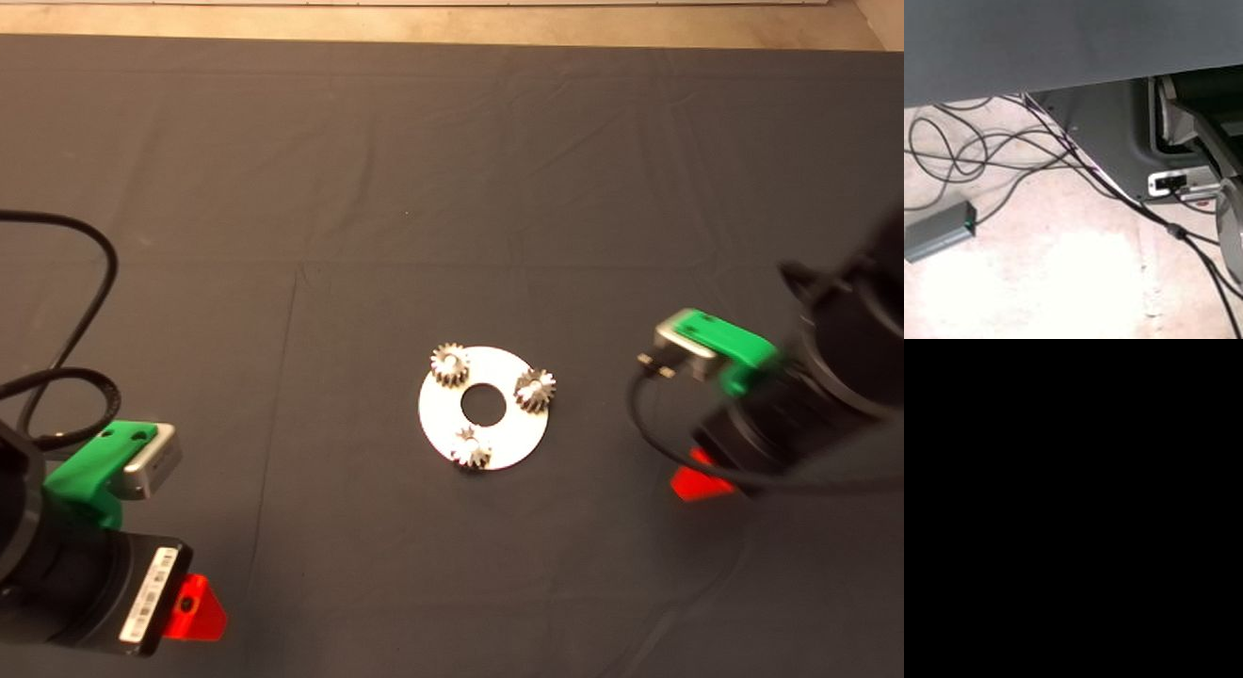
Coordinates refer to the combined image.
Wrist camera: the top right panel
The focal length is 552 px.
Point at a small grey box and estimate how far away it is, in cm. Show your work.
Pixel: (938, 233)
Opposite edges: (930, 216), (944, 247)
Apparent size = sqrt((944 - 930)^2 + (247 - 216)^2) = 34 px
Actual size: about 9.0 cm
Depth = focal length * actual size / apparent size = 552 * 9.0 / 34 = 146.1 cm
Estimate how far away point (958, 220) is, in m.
1.36
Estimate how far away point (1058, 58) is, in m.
0.24
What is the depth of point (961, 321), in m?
1.66
